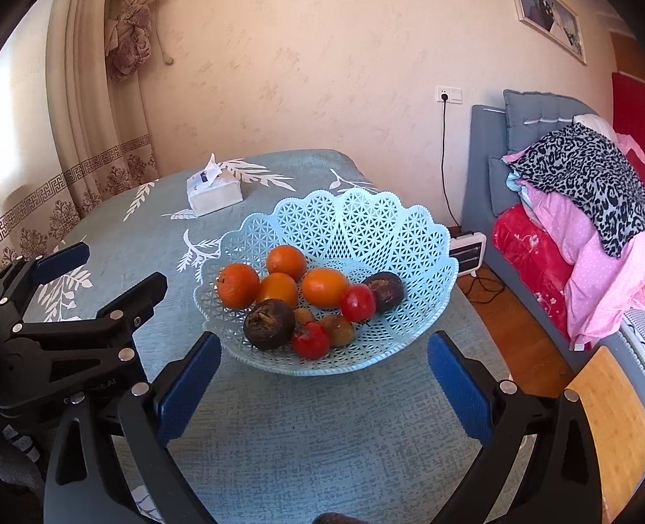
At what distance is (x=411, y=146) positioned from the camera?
120.6 cm

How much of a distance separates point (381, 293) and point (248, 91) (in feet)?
3.785

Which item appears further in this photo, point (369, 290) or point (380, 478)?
point (369, 290)

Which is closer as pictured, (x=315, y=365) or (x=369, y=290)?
(x=315, y=365)

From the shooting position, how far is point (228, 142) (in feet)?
3.494

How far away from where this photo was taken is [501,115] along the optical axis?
3.315ft

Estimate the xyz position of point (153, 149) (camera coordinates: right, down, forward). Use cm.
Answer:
(-83.9, -56.1, 99.1)

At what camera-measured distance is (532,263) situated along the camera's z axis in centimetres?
90.5

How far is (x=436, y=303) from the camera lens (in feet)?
0.525

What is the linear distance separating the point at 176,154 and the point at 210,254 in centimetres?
105.1

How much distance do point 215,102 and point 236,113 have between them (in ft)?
0.400

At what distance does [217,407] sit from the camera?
15.9 centimetres

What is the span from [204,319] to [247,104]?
1099 millimetres

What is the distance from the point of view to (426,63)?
946 millimetres

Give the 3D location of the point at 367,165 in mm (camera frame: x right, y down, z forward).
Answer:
(227, -493, 1238)

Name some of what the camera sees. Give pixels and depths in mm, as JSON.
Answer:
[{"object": "light blue lattice basket", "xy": [366, 221], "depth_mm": 277}, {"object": "small heater", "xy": [467, 253], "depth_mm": 1190}, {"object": "tissue pack", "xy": [214, 193], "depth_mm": 404}]

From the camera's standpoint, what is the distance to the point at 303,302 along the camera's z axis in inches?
9.18

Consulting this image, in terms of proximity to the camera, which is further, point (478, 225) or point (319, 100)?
point (478, 225)
